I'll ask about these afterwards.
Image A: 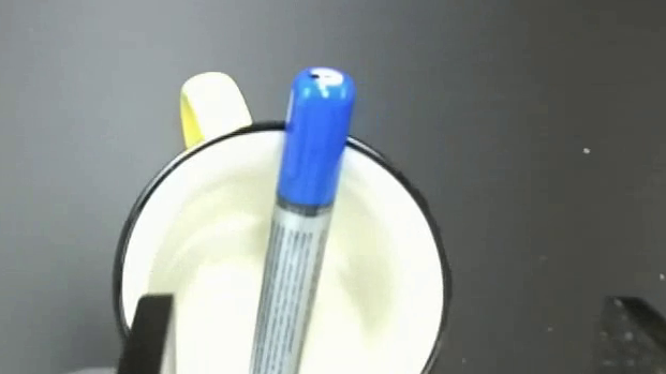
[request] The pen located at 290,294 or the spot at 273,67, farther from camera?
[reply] Between the spot at 273,67 and the pen located at 290,294, the one that lies farther from the camera is the spot at 273,67.
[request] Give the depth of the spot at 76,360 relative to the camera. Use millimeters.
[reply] The range from the camera to the spot at 76,360 is 284 millimetres.
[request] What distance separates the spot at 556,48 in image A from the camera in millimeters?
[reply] The distance between the camera and the spot at 556,48 in image A comes out to 357 millimetres.
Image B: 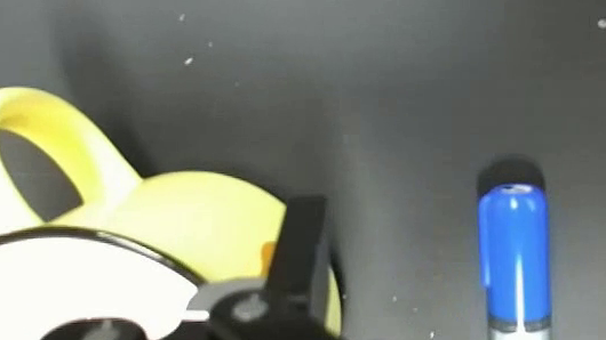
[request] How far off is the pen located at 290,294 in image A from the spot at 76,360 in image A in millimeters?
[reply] The pen located at 290,294 in image A lies at a distance from the spot at 76,360 in image A of about 129 millimetres.
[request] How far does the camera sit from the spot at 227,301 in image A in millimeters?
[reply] As far as I can tell, the spot at 227,301 in image A is 218 millimetres from the camera.
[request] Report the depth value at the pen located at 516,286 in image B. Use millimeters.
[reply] Seen from the camera, the pen located at 516,286 in image B lies at a depth of 234 millimetres.
